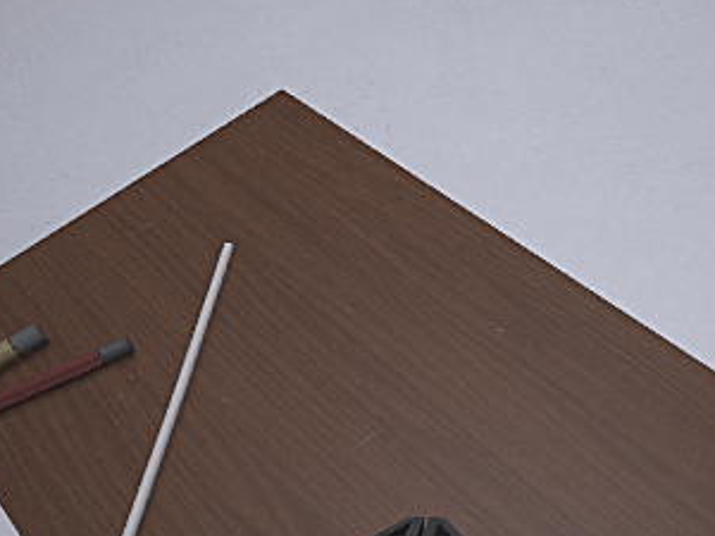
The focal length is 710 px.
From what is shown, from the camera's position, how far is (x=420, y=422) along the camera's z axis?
29.5 cm

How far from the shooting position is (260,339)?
344mm

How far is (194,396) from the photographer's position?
330mm

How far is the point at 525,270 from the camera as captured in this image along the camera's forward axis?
337 millimetres

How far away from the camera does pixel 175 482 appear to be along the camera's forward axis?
0.303 m

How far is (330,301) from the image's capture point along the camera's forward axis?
0.351 m

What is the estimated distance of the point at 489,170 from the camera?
392mm
